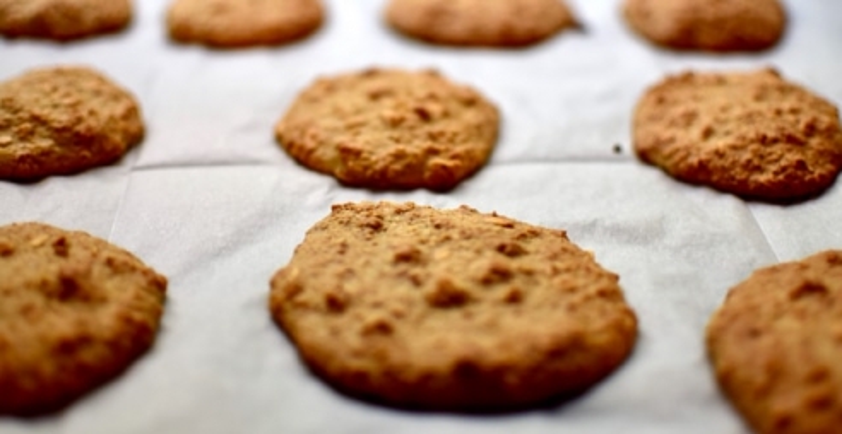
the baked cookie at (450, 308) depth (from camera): 0.259 m
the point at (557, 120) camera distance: 0.338 m
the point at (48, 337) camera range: 0.248 m
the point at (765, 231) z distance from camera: 0.296 m
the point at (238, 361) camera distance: 0.257 m
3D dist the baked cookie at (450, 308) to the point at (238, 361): 0.043 m
